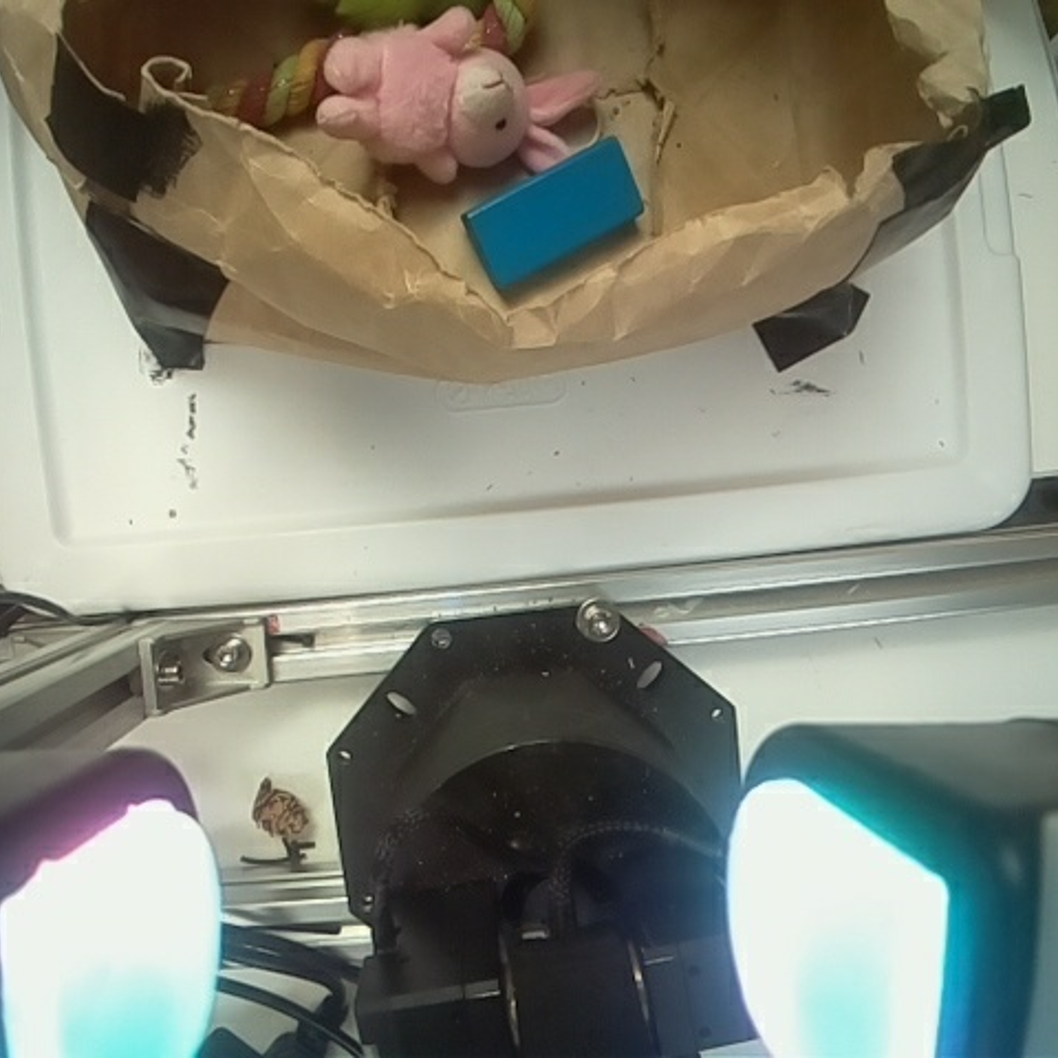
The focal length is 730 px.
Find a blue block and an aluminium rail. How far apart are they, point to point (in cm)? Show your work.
Blue block: at (552, 217), depth ≈ 27.1 cm
Aluminium rail: at (706, 600), depth ≈ 29.6 cm
Offset across the image ≈ 16.1 cm
Depth offset = 29.6 − 27.1 = 2.5 cm
Total distance = √(offset across the image² + depth offset²) = √(16.1² + 2.5²) = 16.3 cm
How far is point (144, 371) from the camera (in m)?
0.305
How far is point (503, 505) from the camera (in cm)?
29.9
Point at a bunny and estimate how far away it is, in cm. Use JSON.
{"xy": [441, 98], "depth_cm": 24.7}
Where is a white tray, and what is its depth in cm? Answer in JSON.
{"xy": [505, 477], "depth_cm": 29.9}
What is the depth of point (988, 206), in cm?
28.6
